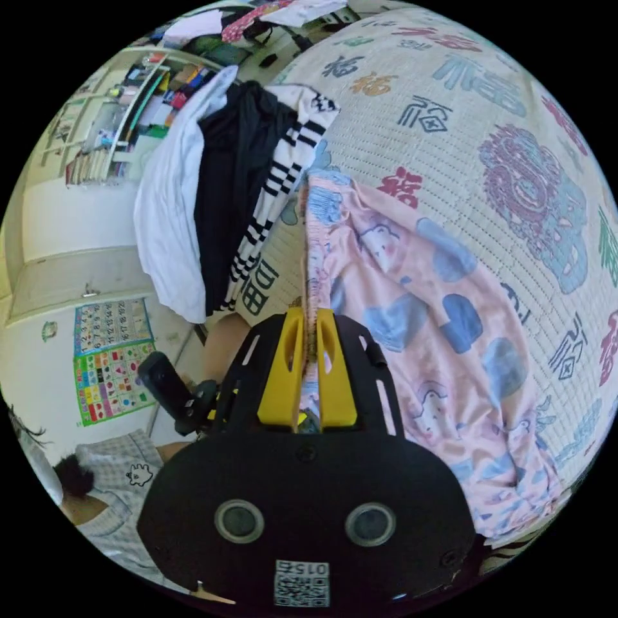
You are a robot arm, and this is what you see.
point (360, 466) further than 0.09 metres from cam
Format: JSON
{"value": false}
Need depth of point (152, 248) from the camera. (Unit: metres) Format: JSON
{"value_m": 0.219}
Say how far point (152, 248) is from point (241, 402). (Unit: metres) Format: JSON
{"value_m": 0.304}
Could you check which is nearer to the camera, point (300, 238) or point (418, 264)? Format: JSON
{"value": "point (418, 264)"}
